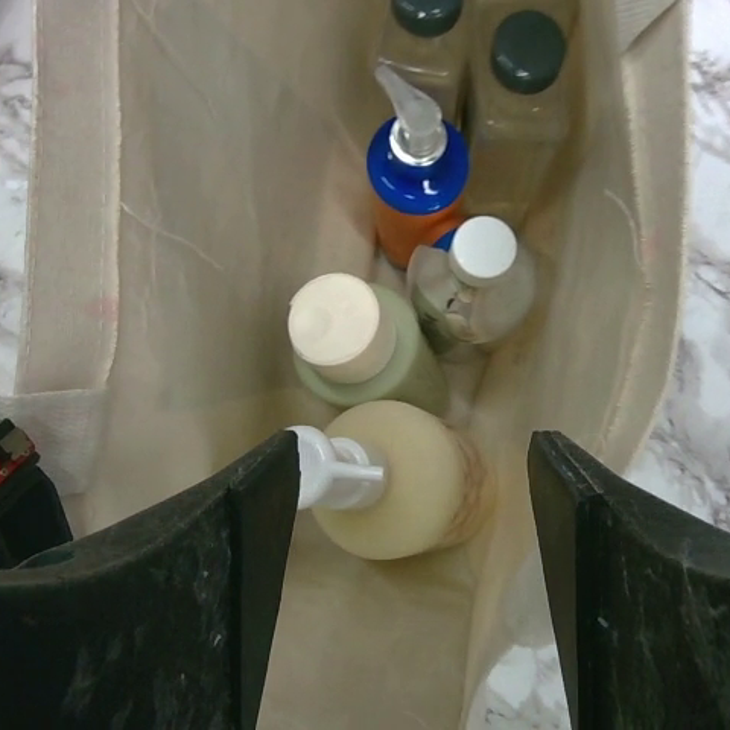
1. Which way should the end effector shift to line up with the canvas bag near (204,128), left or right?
Left.
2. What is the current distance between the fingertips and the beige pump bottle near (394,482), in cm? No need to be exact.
15 cm.
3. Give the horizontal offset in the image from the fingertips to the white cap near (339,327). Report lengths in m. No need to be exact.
Left: 0.04 m.
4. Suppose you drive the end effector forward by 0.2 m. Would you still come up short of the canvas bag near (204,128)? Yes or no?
No.
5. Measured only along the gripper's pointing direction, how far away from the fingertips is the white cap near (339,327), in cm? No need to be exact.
12 cm.
